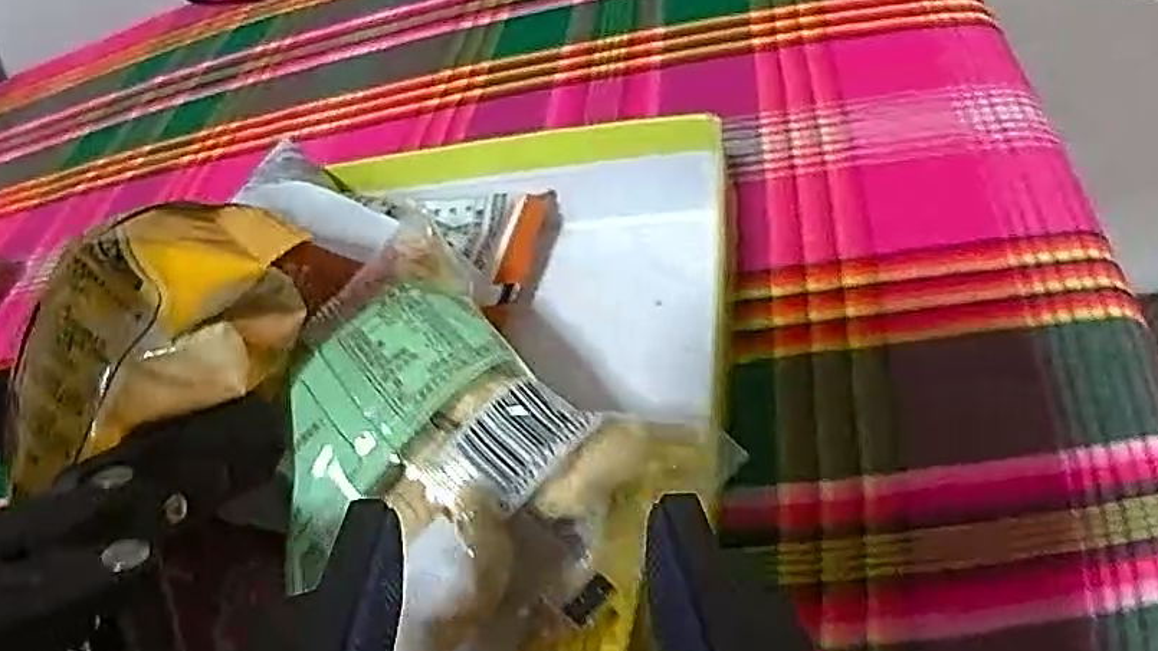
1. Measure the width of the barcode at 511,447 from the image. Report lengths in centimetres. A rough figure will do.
2 cm.
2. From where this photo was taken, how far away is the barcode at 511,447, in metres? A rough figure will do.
0.16 m.
